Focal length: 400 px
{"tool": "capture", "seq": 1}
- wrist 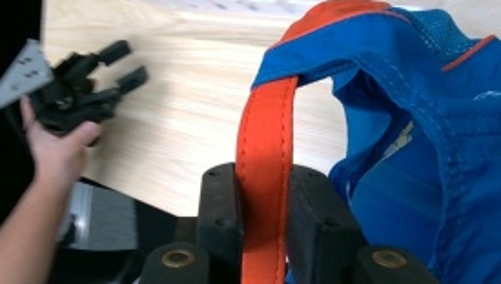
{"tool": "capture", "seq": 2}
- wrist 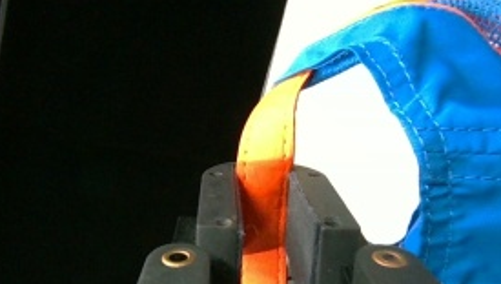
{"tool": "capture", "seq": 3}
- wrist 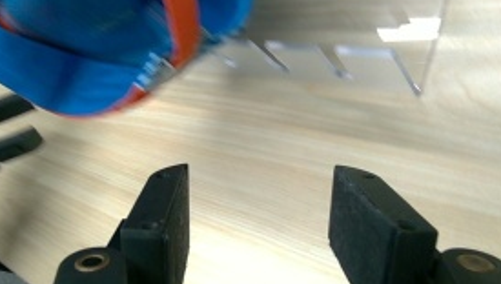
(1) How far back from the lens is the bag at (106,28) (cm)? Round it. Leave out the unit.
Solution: 18
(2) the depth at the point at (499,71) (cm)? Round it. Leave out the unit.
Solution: 21
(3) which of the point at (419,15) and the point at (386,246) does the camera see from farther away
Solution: point at (419,15)
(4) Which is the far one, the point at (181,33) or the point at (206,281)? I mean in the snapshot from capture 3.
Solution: point at (206,281)
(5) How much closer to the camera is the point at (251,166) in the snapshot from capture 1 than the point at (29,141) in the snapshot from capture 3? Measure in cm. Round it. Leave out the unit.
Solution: 21
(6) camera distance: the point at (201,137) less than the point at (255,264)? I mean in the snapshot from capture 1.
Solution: No
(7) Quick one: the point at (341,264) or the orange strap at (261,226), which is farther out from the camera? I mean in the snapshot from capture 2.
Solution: orange strap at (261,226)
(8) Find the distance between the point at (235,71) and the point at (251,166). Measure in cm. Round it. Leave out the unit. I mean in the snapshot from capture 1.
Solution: 34
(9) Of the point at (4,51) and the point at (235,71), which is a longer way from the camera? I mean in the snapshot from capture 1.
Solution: point at (4,51)
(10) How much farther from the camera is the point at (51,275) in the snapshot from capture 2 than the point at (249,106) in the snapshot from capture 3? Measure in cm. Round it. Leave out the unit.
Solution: 87
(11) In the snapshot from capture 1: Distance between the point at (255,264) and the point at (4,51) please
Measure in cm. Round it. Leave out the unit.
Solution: 129
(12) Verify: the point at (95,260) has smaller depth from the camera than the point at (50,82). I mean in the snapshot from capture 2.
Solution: No
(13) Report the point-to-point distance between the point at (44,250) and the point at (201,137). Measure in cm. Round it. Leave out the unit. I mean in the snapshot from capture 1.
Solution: 25
